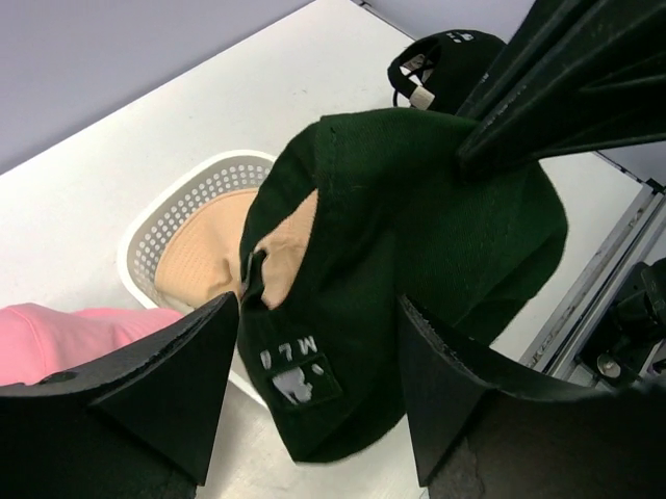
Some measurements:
To get to the beige hat seen at column 200, row 262, must the pink hat seen at column 45, row 342 move right or left in the picture?
[1] right
[2] left
1
Quick one: left or right to line the gripper up with the green hat seen at column 364, row 182?
[1] right
[2] left
1
Does sliding the beige hat seen at column 200, row 262 across to the green hat seen at column 364, row 182 bring it closer to the camera or take it farther from the camera?
[1] closer
[2] farther
1
From the camera's viewpoint, does the beige hat seen at column 200, row 262 sit closer or farther than the pink hat seen at column 45, row 342?
[1] farther
[2] closer
1
